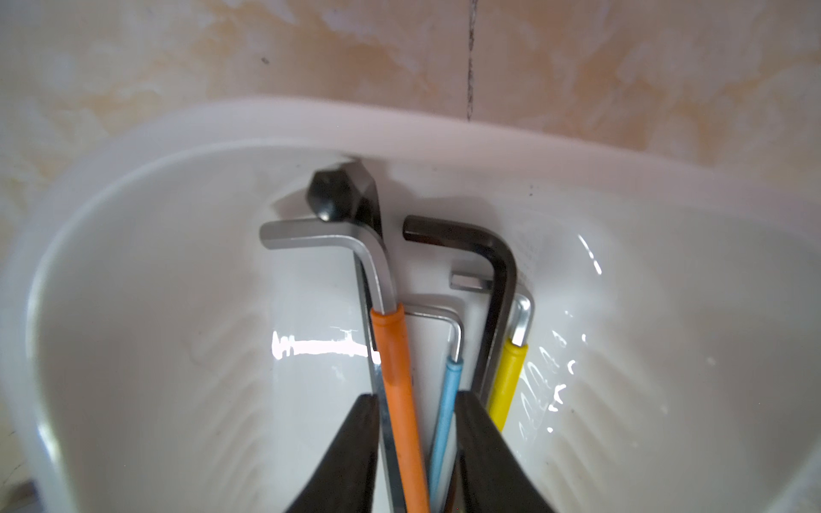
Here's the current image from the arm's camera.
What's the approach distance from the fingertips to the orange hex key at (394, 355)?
Something like 14 mm.

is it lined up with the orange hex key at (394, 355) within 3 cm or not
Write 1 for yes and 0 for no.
1

